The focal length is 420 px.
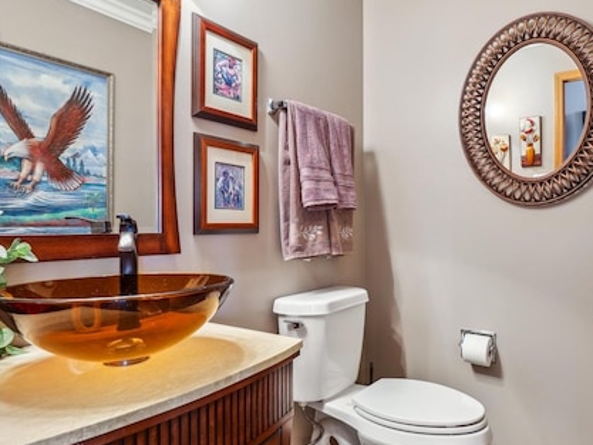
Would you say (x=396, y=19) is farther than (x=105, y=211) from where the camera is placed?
Yes

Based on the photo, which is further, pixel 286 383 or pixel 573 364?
pixel 573 364

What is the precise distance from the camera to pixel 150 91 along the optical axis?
4.25 feet

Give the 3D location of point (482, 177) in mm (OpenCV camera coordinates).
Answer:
(828, -202, 1782)

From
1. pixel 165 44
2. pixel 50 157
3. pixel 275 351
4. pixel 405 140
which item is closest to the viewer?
pixel 275 351

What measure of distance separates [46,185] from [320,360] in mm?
1026

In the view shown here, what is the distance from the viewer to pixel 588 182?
1.52m

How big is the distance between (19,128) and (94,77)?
0.24m

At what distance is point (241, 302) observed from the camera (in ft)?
5.10

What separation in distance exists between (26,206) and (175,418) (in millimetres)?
675

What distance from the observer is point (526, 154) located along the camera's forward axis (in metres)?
1.66

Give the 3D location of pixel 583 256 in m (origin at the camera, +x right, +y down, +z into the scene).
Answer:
(1.14, 0.13, 1.53)

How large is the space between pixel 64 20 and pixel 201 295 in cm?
83

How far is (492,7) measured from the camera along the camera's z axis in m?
1.77

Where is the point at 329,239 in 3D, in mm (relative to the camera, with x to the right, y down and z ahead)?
(145, 73, 1774)

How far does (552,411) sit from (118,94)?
194 centimetres

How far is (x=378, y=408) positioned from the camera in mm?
1418

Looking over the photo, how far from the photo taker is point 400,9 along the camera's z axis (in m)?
2.08

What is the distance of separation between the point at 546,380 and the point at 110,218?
1.71 m

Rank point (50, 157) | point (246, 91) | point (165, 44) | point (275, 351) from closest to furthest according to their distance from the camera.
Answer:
point (275, 351)
point (50, 157)
point (165, 44)
point (246, 91)

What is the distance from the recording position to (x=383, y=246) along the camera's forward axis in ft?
7.03

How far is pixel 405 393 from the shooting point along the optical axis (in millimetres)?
1552

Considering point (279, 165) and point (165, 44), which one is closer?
point (165, 44)
